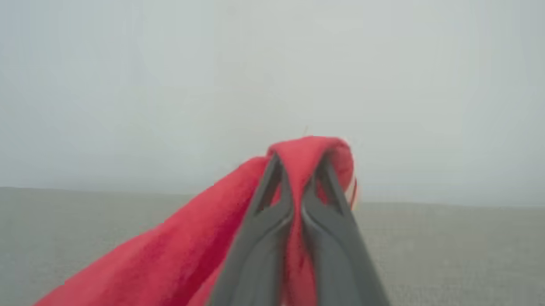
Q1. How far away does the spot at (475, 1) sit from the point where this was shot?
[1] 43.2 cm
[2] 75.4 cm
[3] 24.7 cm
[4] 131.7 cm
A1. [1]

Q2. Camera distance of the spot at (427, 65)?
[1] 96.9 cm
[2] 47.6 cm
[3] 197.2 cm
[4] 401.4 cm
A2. [2]

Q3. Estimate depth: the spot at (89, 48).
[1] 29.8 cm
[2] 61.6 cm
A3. [2]

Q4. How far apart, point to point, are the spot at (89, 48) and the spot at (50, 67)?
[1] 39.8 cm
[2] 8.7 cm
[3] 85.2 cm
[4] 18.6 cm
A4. [2]

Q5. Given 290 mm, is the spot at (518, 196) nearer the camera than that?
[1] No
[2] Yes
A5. [1]

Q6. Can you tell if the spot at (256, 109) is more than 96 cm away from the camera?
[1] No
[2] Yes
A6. [1]

